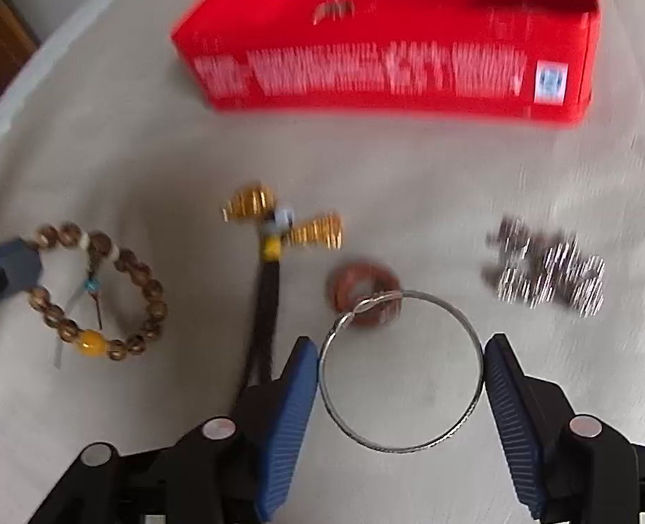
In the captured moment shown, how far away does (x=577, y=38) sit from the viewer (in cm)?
14.2

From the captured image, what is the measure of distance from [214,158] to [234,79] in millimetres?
51

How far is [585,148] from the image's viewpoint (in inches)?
7.12

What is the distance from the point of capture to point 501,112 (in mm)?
201

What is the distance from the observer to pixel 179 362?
0.207 meters

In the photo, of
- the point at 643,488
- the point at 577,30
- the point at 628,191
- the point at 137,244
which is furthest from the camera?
the point at 137,244

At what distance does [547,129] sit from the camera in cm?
19.3

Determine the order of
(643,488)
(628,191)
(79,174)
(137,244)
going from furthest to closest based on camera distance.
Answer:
(79,174) → (137,244) → (628,191) → (643,488)

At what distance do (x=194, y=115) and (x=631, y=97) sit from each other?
289 mm

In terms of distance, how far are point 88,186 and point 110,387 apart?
0.561 ft

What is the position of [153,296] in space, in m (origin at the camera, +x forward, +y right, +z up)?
(0.204, -0.085, -0.018)

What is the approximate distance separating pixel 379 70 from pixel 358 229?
0.084 metres

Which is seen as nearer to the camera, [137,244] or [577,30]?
[577,30]

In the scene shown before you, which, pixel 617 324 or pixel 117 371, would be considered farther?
pixel 117 371

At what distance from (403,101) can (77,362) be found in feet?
0.812

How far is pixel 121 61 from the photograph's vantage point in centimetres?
40.3

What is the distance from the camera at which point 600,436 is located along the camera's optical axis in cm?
6.4

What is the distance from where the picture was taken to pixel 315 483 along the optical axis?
0.523 feet

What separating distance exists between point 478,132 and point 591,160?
6.1cm

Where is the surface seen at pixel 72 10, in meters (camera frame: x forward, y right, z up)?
(1.038, -0.846, 0.759)

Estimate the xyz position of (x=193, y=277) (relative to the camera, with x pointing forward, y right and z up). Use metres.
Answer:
(0.227, -0.070, -0.009)

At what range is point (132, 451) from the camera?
19.4 centimetres

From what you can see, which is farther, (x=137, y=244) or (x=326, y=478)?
(x=137, y=244)
